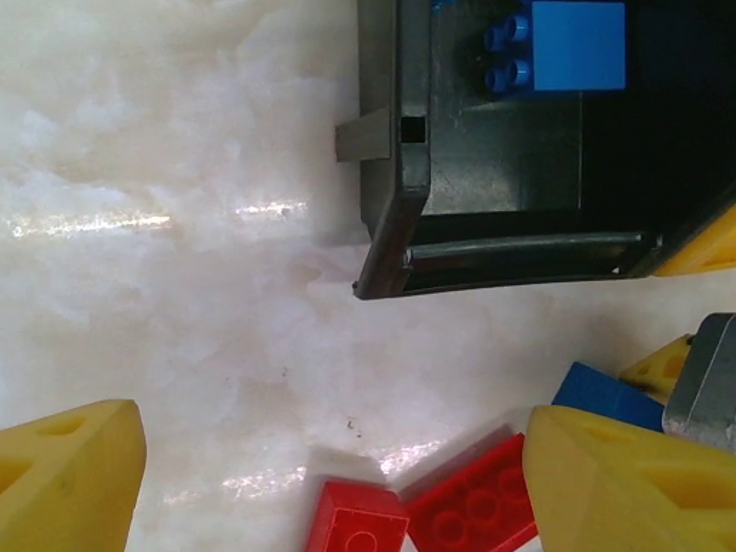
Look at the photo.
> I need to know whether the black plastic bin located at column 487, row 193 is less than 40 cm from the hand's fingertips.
Yes.
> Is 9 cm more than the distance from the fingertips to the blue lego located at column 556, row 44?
No.
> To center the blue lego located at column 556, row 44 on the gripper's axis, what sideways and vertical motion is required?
Right by 8.0 cm; up by 4.3 cm.
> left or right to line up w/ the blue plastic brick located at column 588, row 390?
right
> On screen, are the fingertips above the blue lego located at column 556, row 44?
No.
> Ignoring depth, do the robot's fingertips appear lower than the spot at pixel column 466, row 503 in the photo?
No.
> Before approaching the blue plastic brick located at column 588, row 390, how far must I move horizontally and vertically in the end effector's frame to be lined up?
Right by 10.8 cm; down by 9.4 cm.
